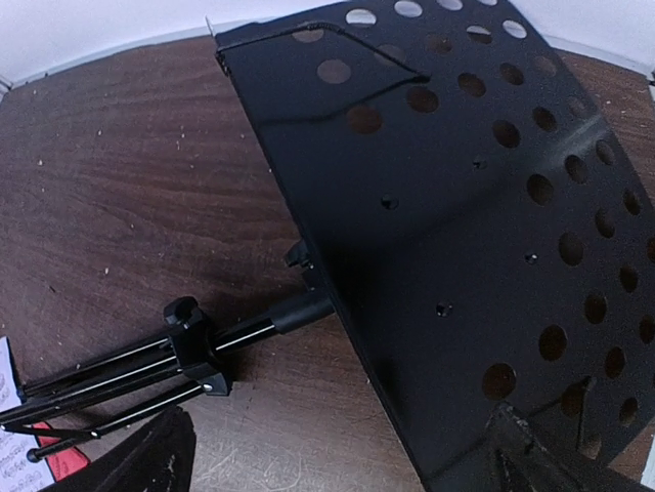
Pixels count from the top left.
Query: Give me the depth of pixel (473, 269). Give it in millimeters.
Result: That's 184 mm.
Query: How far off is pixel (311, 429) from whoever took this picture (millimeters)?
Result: The depth is 227 mm.
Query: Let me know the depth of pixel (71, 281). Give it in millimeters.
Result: It's 304 mm away.
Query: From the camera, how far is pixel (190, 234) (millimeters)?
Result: 282 mm or so.
